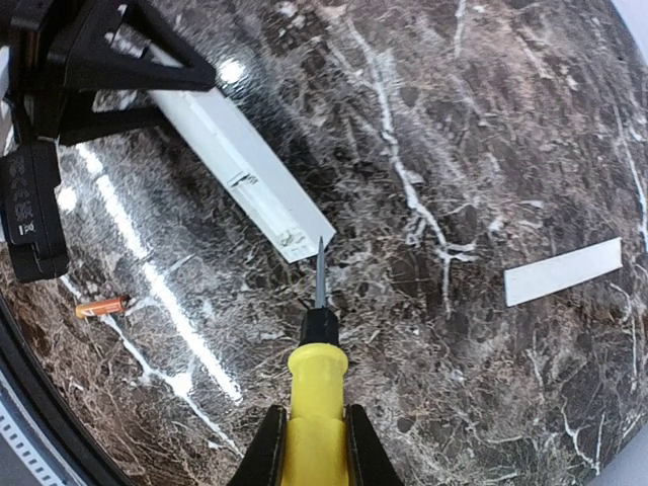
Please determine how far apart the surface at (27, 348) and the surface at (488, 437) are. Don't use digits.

four hundred fourteen millimetres

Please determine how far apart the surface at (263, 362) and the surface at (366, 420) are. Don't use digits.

one hundred sixty-five millimetres

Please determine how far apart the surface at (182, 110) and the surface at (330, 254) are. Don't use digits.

one hundred twenty-nine millimetres

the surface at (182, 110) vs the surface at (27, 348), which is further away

the surface at (27, 348)

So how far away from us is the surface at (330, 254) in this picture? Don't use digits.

two hundred thirty millimetres

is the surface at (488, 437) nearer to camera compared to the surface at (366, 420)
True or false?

false

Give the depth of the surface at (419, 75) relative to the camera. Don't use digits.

two hundred twenty-five millimetres

